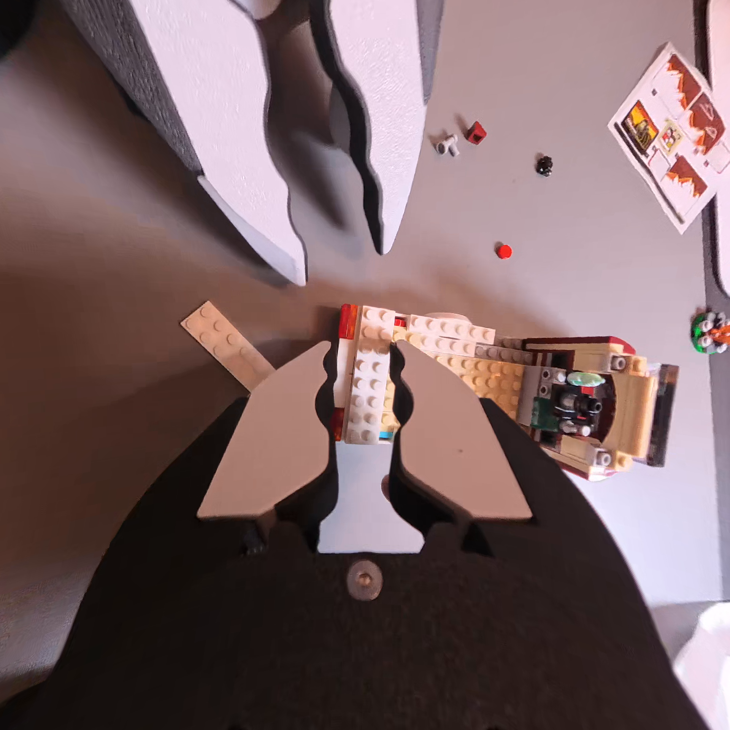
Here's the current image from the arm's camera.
Which is farther out, the spot at pixel (82, 544) or the sticker sheet seen at (671, 134)?
the sticker sheet seen at (671, 134)
depth of the spot at pixel (35, 326) relative to the spot at pixel (221, 440), how much more
[mm]
46 millimetres
Judging from the image, how far is the sticker sheet seen at (671, 134) from the spot at pixel (719, 238)? [mm]
86 millimetres
